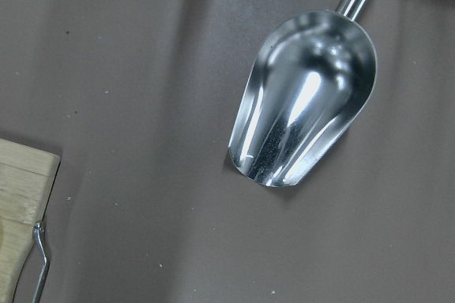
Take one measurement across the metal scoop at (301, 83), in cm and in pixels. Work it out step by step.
Physical size ≈ 9.4 cm
Edge pixels: (254, 64), (361, 107)
Apparent size = √((361 − 254)² + (107 − 64)²) = 115 px
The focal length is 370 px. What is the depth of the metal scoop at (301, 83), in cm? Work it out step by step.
Depth = focal length × physical size ÷ apparent size = 370 × 9.4 ÷ 115 = 30.2 cm
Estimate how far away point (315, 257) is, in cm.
32.8
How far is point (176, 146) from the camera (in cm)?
33.6
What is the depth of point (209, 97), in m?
0.338
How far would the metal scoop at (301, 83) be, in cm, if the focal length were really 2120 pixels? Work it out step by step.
Depth = focal length × physical size ÷ apparent size = 2120 × 9.4 ÷ 115 = 173.3 cm
